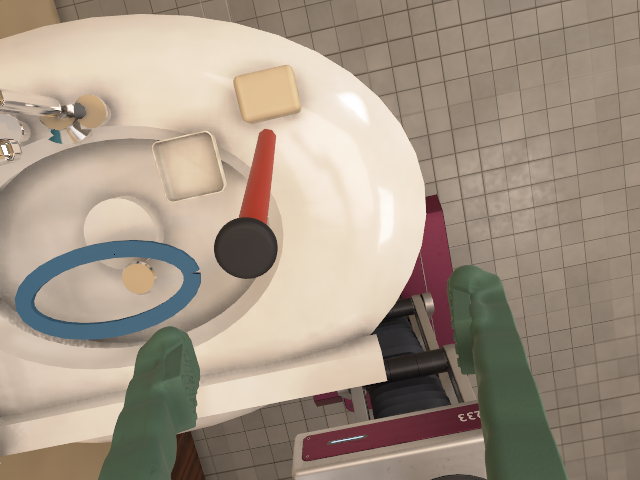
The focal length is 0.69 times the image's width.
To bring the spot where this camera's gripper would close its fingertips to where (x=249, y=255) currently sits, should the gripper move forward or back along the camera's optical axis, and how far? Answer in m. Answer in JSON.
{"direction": "forward", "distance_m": 0.080}

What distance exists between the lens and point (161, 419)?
0.379ft

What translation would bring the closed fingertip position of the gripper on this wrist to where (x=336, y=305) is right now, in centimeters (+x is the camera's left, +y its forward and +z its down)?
(-2.5, 50.8, 6.8)

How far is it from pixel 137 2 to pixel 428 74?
0.964 meters

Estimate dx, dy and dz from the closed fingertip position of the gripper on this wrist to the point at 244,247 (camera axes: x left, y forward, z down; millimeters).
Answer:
(43, 78, -28)

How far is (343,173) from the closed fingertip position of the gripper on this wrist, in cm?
48.5

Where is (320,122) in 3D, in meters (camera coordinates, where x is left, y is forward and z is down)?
(-0.001, 0.625, -0.165)

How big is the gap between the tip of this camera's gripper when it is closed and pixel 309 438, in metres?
0.488

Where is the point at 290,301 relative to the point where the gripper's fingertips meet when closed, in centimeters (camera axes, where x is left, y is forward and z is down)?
(4.6, 51.5, 6.2)

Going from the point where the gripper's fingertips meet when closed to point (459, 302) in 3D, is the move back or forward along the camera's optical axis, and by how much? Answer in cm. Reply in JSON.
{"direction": "back", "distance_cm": 3.0}

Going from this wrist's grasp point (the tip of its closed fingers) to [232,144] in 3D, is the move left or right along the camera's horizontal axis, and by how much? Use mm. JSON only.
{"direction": "left", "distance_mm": 127}

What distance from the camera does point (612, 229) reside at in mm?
1567

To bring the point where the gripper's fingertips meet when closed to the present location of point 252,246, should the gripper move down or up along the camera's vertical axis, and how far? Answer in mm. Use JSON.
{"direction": "up", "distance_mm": 29}

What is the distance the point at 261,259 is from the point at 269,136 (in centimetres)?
23.1

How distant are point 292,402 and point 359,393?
3.280ft

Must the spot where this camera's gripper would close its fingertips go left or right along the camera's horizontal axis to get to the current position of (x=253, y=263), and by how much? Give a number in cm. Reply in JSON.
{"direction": "left", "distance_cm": 3.8}

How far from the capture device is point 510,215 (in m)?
1.557

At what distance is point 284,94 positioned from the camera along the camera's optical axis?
1.887 feet

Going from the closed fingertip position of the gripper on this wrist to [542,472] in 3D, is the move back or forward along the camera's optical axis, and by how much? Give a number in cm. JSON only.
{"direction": "back", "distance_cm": 9.9}

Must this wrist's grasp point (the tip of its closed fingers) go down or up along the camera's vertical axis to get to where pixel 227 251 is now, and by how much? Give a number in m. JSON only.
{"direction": "up", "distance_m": 0.026}
